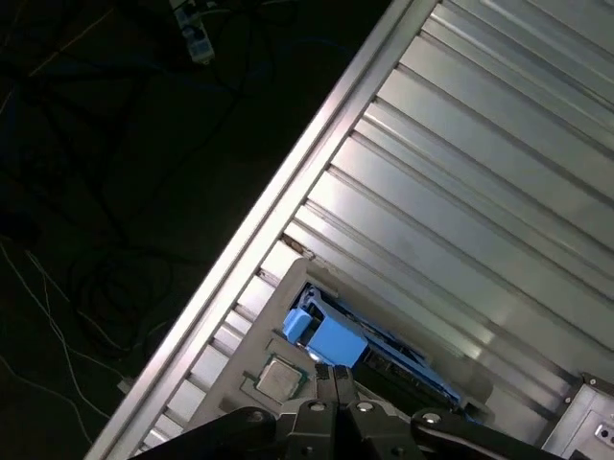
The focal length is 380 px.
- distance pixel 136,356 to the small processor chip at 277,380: 102.8 cm.
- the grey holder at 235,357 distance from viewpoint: 34.9 cm.
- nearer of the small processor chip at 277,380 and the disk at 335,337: The disk.
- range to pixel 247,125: 119.5 cm.
